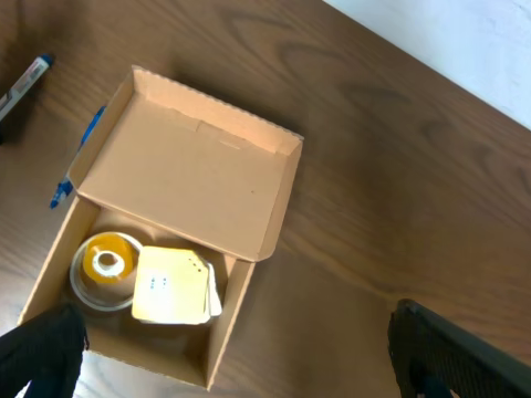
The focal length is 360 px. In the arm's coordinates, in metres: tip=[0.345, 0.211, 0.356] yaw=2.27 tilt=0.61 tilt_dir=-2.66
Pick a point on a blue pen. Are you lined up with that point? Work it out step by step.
Blue pen: pixel (59, 195)
Spot straight below the gripper: (193, 275)
Error right in the picture ≈ -0.164 m
Error up in the picture ≈ 0.094 m
Picture right, in the arm's axes = (cos(yaw), sin(yaw)) = (cos(2.27), sin(2.27)) = (-0.644, 0.765)
Picture up, in the arm's axes = (-sin(yaw), cos(yaw)) = (-0.765, -0.644)
Move = error right × picture right + error up × picture up = -0.164 × (-0.644, 0.765) + 0.094 × (-0.765, -0.644) = (0.034, -0.186) m
Target = tip + move = (0.345, 0.211) + (0.034, -0.186) = (0.379, 0.025) m
Distance to move = √(0.034² + (-0.186)²) = 0.189 m
Lined up (within 0.02 m)? 0.189 ≥ 0.02, so no
